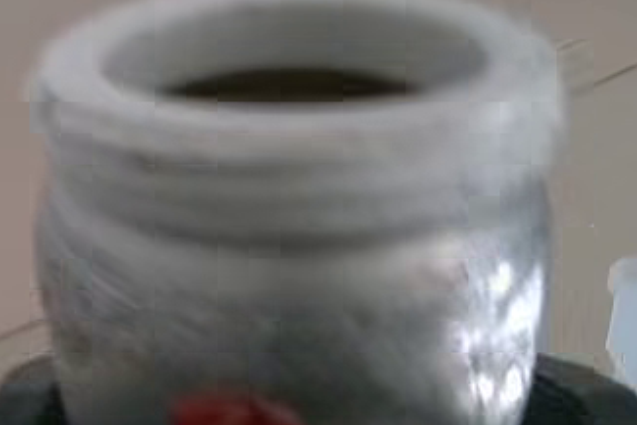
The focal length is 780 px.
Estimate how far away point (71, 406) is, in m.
0.073
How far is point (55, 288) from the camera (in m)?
0.066
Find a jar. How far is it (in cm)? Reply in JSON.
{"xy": [371, 296], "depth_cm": 5.6}
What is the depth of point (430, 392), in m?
0.061
